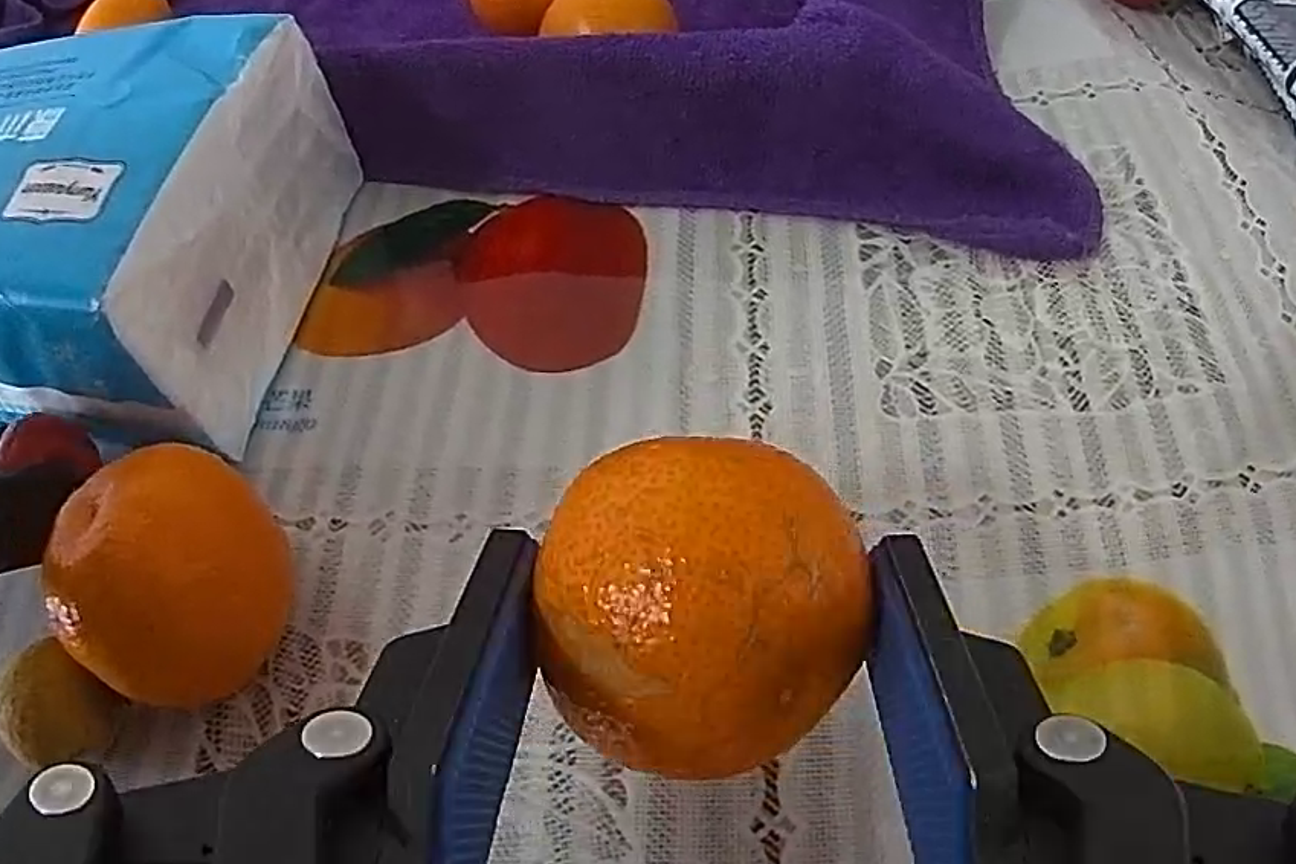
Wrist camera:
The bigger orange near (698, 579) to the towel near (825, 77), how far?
12.6 cm.
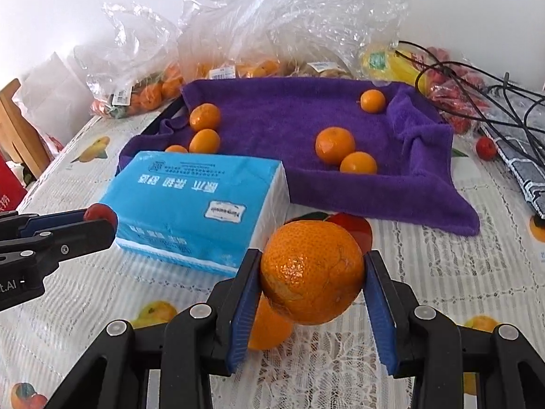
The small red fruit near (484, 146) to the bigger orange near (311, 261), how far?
29.8 cm.
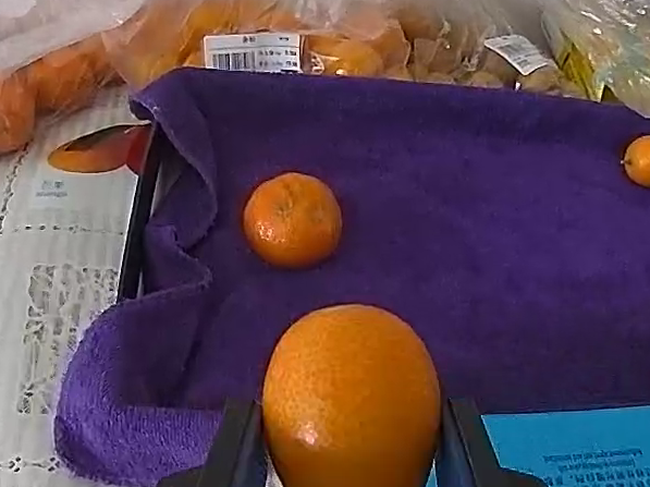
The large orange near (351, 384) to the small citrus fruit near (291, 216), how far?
17.9 cm.
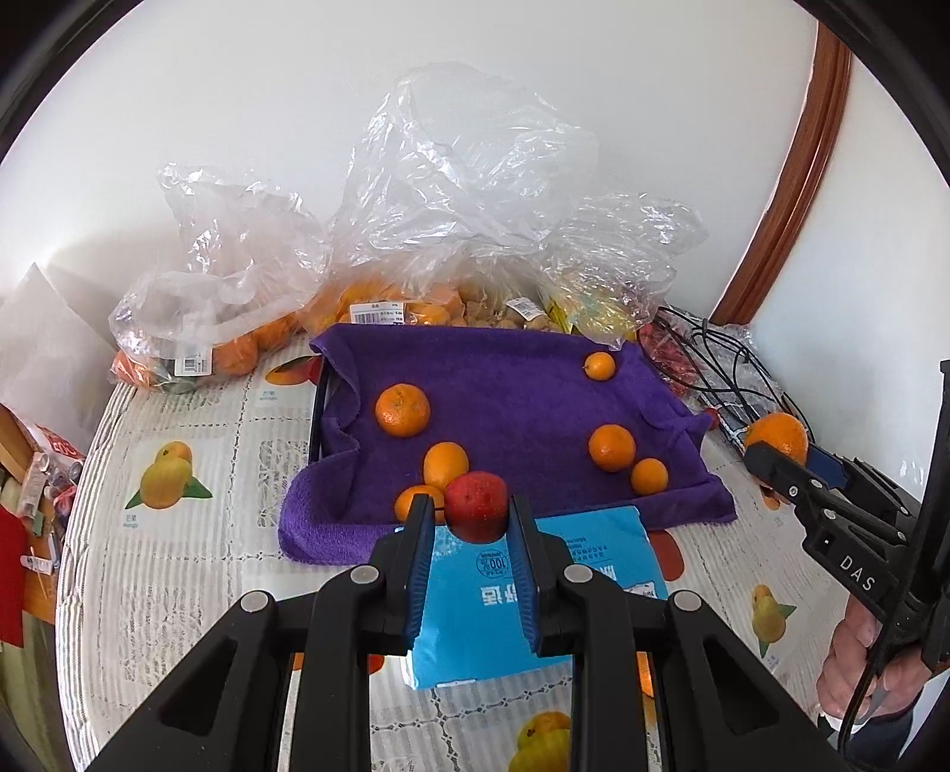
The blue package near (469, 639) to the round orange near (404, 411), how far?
17.1 cm.
